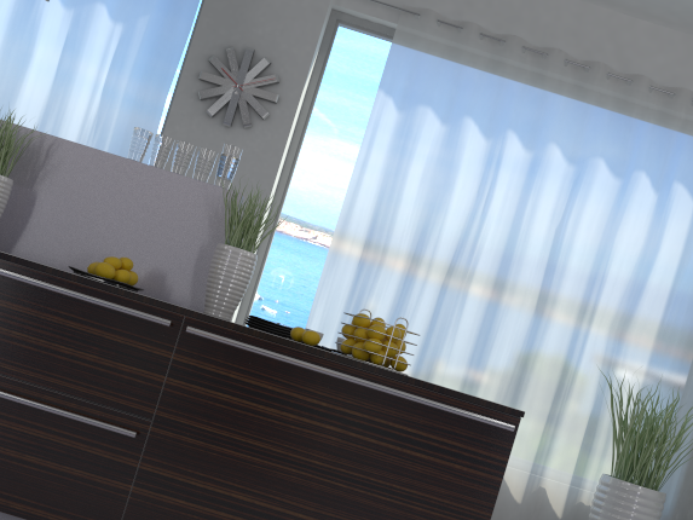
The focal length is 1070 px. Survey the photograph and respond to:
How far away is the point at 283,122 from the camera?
6751 mm

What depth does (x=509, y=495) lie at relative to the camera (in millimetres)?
6637

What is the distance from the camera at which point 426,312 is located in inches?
264

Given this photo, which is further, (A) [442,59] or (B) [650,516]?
(A) [442,59]

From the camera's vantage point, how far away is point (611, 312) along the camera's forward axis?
22.1 feet

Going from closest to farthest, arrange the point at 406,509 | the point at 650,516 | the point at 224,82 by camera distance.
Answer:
the point at 406,509 → the point at 650,516 → the point at 224,82

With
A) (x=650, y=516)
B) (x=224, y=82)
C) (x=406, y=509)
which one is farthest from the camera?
(x=224, y=82)

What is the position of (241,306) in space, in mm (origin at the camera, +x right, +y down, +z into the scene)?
(-677, 301, 6894)

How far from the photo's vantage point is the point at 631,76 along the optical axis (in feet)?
22.6

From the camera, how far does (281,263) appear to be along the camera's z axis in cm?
696

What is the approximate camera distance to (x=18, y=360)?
3278 millimetres

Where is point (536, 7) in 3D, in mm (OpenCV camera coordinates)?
(1219, -1613, 7007)

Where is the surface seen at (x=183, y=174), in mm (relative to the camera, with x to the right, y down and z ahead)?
(-581, -302, 3851)

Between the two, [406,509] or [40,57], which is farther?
[40,57]

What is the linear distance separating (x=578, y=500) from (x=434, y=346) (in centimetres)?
133

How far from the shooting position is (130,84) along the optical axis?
22.5ft

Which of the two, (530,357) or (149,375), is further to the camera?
(530,357)

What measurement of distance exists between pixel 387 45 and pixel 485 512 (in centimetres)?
440

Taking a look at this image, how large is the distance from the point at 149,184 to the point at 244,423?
3.32ft

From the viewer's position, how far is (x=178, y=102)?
266 inches

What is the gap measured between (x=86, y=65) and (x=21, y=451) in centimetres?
408

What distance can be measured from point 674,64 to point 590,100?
0.64 m

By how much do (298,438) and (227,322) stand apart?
16.5 inches
